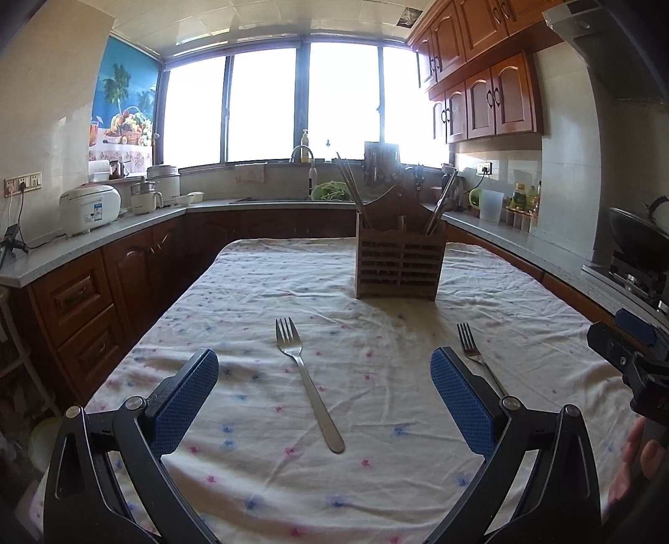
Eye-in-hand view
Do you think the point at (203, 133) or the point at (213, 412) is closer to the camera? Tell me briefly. Going with the point at (213, 412).
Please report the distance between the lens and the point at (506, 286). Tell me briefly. 461 millimetres.
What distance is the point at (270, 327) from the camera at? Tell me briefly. Around 334 millimetres.
